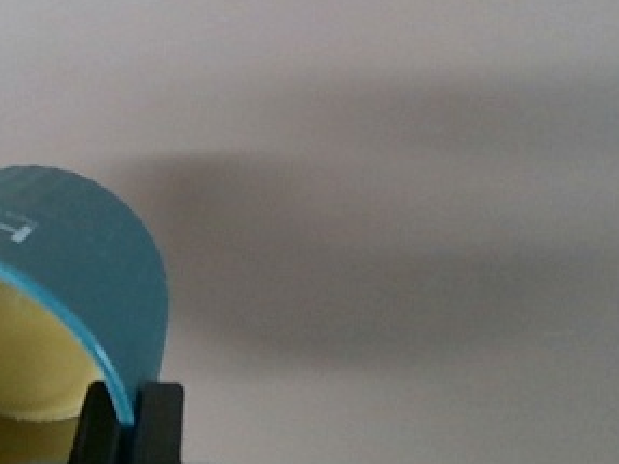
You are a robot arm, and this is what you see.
- Need the camera-distance difference: point (x=1, y=391) minus the cup @ (x=20, y=238). Reply in plain English.
- About 71 mm.
- Measure point (x=574, y=1) to point (x=350, y=33), straight line. Reply in plain English.
- Looks like 84 mm.
- Report the depth value at point (x=337, y=154). Reply in plain English.
- The depth is 333 mm.
- Estimate the distance that separates point (x=48, y=406) and the cup @ (x=20, y=238). Reply in plain English.
- ~89 mm
- How far away from the viewer does point (x=490, y=48) sit? Reply in plain English.
- 324 mm.
- What distance is point (x=48, y=406) from the camera at? Reply in plain English.
- About 218 mm from the camera.
- closer to camera: point (x=365, y=447) or point (x=350, y=33)? Reply in plain English.
- Point (x=350, y=33), I think.
